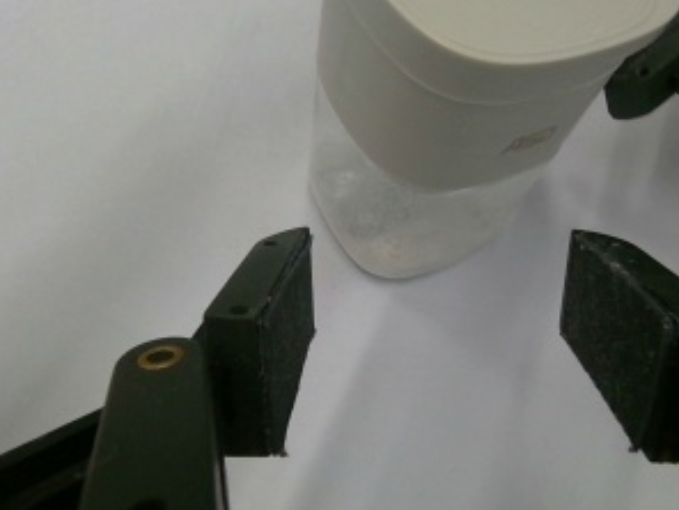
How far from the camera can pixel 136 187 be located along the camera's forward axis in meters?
0.209

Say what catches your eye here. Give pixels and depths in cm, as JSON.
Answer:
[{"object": "container", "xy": [466, 109], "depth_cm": 13.4}]

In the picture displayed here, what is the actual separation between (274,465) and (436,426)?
58mm

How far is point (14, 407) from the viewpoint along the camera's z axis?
16.9 cm

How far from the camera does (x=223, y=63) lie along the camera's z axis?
244 mm

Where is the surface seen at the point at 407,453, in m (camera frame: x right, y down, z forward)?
(0.024, 0.069, 0.172)

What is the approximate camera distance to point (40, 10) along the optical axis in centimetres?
24.6

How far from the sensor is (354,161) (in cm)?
18.2

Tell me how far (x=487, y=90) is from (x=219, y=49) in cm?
16.3

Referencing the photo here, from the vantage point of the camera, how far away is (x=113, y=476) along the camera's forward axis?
2.11 inches

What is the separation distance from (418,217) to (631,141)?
0.461ft

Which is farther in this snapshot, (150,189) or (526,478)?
(150,189)

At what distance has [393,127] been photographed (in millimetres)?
147

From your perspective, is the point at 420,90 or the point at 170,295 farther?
the point at 170,295

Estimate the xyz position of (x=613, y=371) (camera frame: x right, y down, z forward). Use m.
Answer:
(0.048, 0.020, 0.082)

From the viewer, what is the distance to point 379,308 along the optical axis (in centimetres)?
19.5

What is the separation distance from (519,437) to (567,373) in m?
0.034

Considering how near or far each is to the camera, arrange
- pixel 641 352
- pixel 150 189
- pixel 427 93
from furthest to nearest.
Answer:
pixel 150 189, pixel 427 93, pixel 641 352
